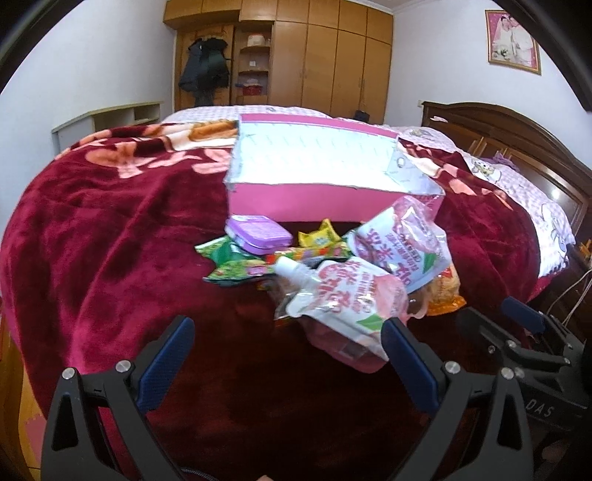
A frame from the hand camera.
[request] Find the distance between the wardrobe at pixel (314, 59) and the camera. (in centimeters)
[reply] 207.1 cm or so.
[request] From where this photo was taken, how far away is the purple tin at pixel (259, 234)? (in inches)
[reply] That's 7.3 in.
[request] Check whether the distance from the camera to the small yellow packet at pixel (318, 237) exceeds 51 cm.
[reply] no
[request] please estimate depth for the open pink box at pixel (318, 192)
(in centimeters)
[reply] The open pink box at pixel (318, 192) sits about 22.2 cm away.
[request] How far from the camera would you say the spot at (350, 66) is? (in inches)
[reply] 83.9 in, roughly.
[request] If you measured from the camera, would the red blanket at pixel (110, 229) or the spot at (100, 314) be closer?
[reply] It's the spot at (100, 314).
